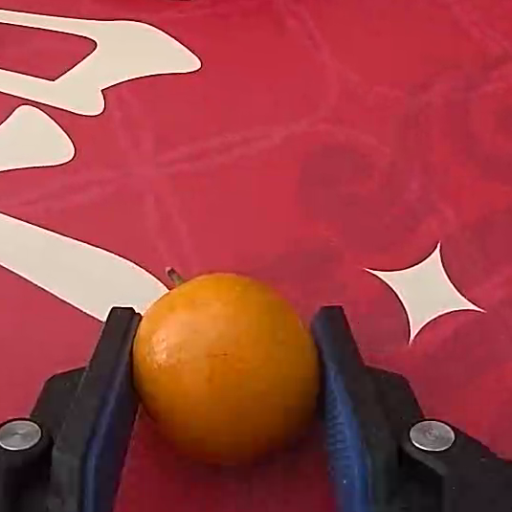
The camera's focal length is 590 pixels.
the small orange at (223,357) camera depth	0.092 m
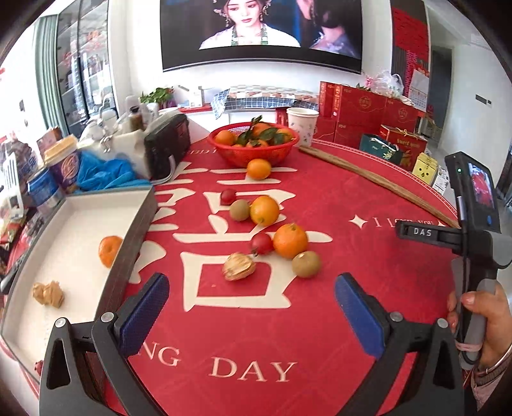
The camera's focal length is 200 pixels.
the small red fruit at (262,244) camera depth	0.190 m
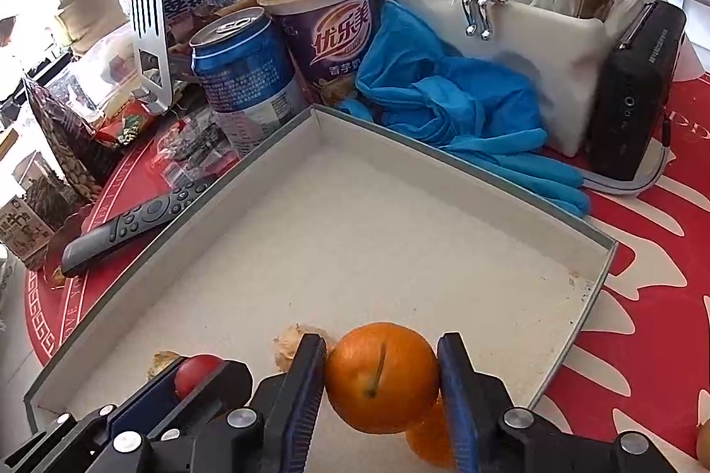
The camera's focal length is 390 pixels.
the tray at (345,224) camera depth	0.225 m
